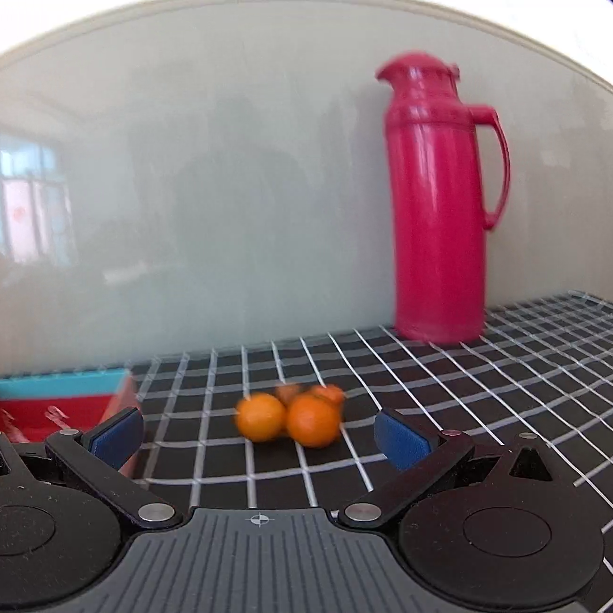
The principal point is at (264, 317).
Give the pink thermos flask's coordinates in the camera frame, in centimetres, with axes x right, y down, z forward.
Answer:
(21.4, -13.6, 36.7)
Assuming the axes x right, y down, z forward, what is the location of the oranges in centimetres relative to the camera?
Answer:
(2.2, 7.0, 26.0)
